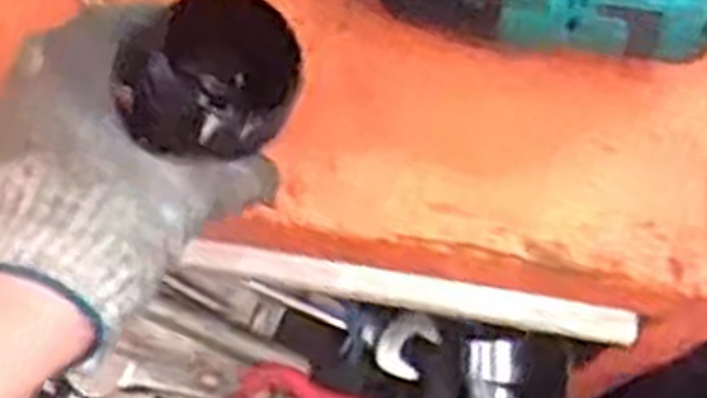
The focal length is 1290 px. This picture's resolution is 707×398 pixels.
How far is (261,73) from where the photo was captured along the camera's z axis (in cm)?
56.8

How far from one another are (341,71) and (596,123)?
127 millimetres

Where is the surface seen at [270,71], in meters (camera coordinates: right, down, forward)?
(-0.037, -0.057, 0.569)

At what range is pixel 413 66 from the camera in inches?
25.02

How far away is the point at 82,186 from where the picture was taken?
50.1cm

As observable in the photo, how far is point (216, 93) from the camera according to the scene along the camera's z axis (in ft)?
1.85

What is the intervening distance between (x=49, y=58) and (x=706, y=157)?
313mm

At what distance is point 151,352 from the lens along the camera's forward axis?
812 mm

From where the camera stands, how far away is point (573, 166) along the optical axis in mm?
631

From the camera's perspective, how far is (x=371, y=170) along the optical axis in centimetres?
61.5

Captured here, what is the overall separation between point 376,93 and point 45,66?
170mm

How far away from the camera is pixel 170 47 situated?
1.828 feet

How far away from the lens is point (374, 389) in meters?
0.83

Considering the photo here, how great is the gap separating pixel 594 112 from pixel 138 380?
0.34m

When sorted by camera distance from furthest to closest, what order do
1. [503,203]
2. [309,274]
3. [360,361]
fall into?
[360,361], [309,274], [503,203]

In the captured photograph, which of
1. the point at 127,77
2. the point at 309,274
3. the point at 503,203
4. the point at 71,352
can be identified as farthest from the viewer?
the point at 309,274

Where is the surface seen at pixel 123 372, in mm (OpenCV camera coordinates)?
(-144, 109, 803)

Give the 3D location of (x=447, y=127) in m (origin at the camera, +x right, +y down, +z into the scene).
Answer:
(0.045, -0.035, 0.631)

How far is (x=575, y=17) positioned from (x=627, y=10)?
0.078 ft

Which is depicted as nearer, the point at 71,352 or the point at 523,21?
the point at 71,352

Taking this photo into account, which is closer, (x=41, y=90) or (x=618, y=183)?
(x=41, y=90)

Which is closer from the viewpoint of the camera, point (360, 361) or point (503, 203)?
point (503, 203)

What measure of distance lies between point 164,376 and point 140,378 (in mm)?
15
